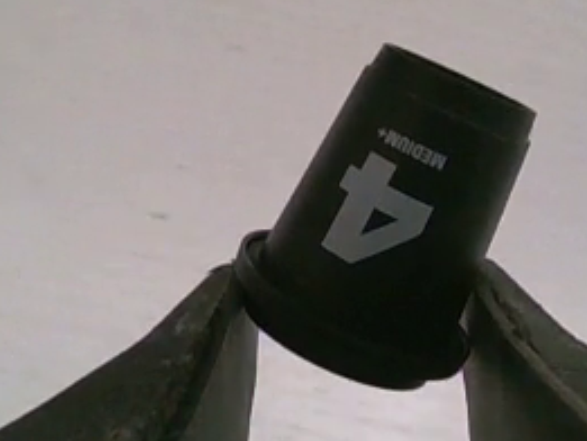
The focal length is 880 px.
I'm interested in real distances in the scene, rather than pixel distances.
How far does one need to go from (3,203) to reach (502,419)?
0.498ft

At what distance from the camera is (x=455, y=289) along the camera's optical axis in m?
0.120

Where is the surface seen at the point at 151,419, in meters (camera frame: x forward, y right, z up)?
(0.083, -0.013, -0.018)

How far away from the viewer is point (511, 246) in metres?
0.224

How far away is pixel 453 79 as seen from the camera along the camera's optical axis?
11.6cm

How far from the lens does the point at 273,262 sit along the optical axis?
0.419ft

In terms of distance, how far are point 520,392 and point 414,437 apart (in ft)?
0.500

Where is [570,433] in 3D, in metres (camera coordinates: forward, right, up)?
(0.081, 0.025, -0.019)

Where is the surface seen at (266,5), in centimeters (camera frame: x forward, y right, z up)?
(20.2, -0.6, 5.0)

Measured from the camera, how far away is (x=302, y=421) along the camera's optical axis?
0.797ft

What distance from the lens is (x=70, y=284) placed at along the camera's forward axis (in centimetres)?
22.9

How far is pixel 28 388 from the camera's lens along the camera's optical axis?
0.788 ft

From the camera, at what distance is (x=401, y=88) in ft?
0.381

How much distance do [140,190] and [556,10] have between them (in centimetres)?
10.9

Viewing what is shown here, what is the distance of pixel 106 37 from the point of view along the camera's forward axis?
0.205 meters
